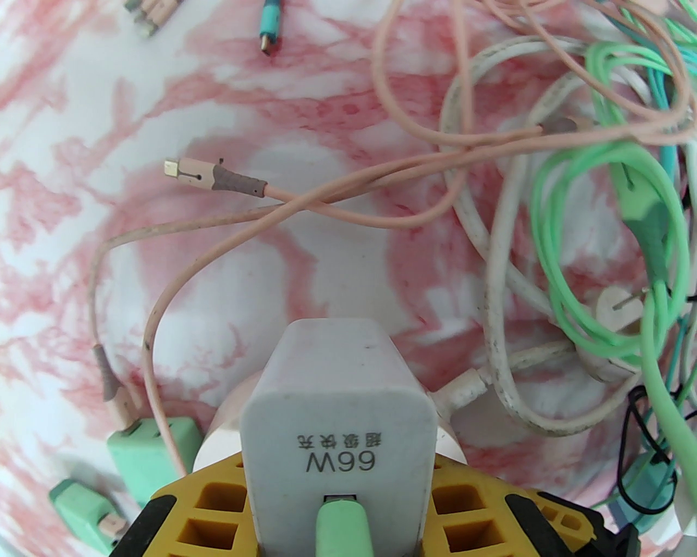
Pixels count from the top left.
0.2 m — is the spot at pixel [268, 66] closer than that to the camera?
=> yes
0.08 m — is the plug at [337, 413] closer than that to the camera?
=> yes
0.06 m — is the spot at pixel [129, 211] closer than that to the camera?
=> no
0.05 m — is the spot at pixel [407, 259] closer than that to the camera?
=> no
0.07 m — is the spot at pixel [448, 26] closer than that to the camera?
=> no
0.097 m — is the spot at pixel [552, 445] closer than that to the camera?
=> no
